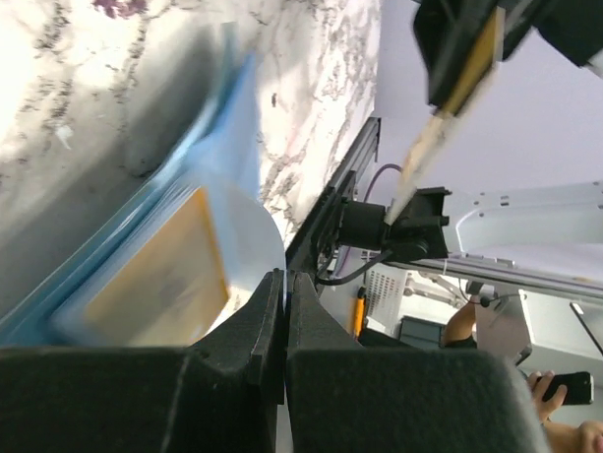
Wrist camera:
**How far is the surface at (46, 8) from me, looking through this camera? Answer in a sentence.**
The camera is 4.3 in from the surface at (46, 8).

**Work out how far the surface at (301, 47) is from the camera's viewpoint. Tell me briefly.**
12.0 in from the camera.

**I'm trying to figure out if the surface at (331, 318) or the surface at (228, 354) is closer to the camera. Which? Tell me briefly.**
Closer: the surface at (228, 354)

